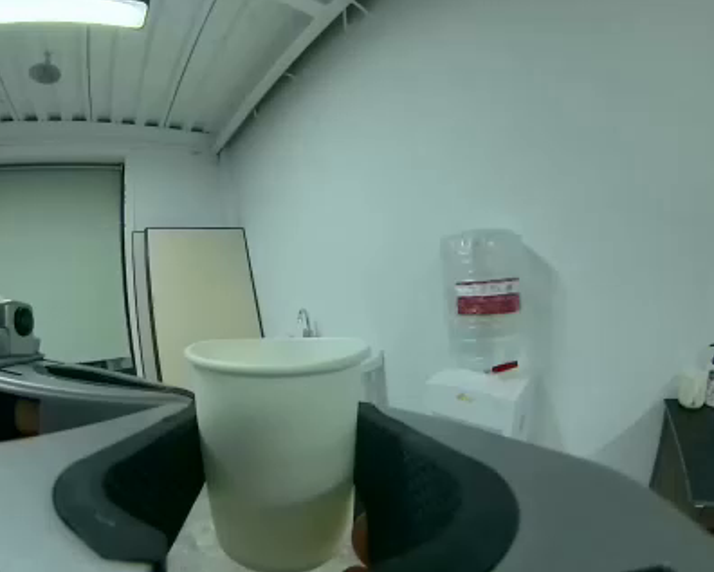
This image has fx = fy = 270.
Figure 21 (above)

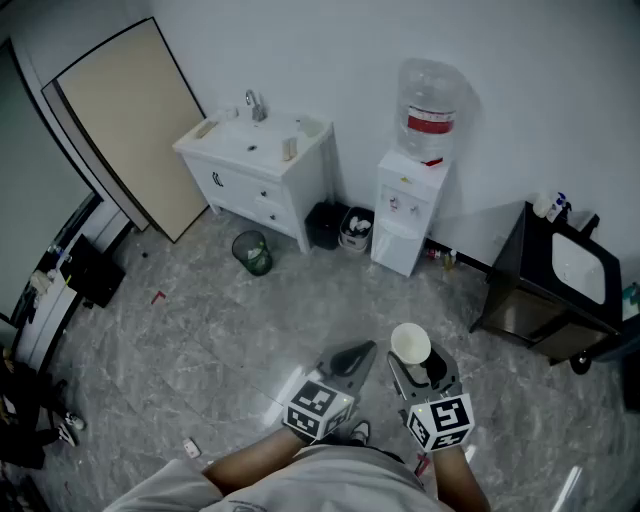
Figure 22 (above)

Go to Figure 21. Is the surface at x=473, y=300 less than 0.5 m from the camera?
no

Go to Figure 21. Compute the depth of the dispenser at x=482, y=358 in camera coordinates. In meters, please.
The range from the camera to the dispenser at x=482, y=358 is 0.85 m.

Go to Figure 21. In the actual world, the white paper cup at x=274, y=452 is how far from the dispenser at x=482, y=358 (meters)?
The distance of the white paper cup at x=274, y=452 from the dispenser at x=482, y=358 is about 0.88 m.

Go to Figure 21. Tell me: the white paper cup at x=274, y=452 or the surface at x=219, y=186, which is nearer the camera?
Comparing the white paper cup at x=274, y=452 with the surface at x=219, y=186, the nearer to the camera is the white paper cup at x=274, y=452.

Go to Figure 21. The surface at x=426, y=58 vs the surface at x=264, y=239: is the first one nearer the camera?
yes

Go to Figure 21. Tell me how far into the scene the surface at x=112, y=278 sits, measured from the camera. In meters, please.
The depth of the surface at x=112, y=278 is 1.78 m.

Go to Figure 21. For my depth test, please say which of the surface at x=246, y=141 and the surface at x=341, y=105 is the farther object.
Comparing how far the surface at x=246, y=141 and the surface at x=341, y=105 are from the camera, the farther is the surface at x=246, y=141.

